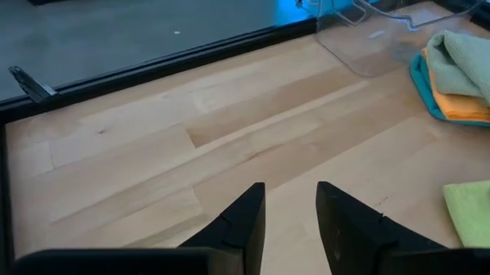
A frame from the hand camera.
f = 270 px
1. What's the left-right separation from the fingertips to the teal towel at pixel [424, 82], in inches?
9.6 to the right
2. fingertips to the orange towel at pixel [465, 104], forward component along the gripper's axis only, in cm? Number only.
26.3
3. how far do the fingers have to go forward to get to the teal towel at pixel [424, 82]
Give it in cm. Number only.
33.0
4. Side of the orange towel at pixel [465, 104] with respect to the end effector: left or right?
right
